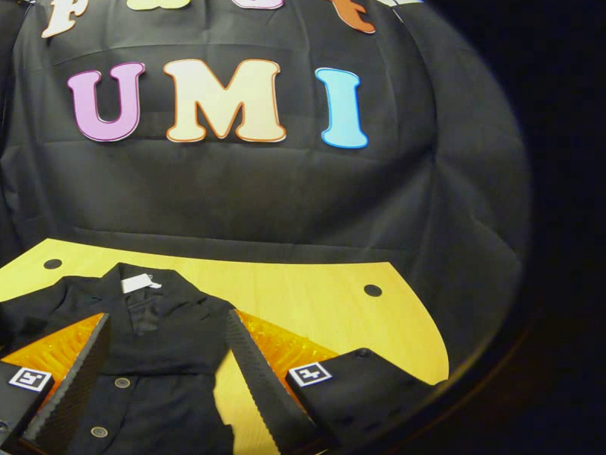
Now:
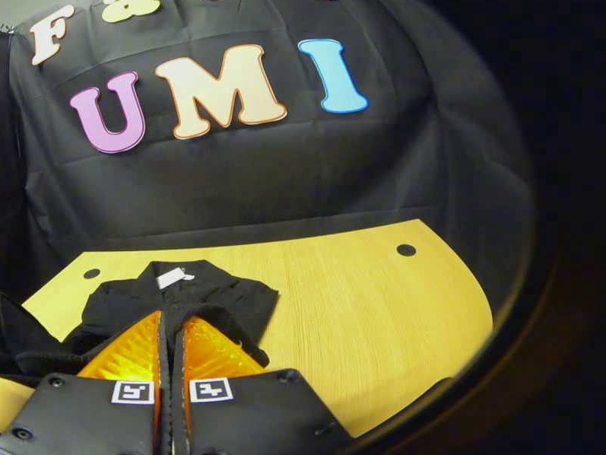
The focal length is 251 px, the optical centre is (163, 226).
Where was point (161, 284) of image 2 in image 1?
[125, 288]
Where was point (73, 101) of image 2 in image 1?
[71, 81]
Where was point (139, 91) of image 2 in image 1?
[142, 84]
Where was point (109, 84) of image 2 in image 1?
[113, 71]
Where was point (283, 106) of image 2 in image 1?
[284, 129]
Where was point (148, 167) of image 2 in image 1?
[132, 163]
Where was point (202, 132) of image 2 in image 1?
[196, 138]
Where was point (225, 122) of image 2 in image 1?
[221, 133]
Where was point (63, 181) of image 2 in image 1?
[40, 161]
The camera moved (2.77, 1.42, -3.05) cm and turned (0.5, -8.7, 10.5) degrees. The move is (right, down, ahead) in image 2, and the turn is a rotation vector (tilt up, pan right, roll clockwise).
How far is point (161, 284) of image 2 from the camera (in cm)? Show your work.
Same point in image 1: (125, 288)
Lens distortion: too large to triangulate
Depth by eye ≈ 59.0 cm
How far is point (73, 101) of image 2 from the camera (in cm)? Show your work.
Same point in image 1: (71, 81)
Lens distortion: too large to triangulate
Depth by eye ≈ 83.7 cm
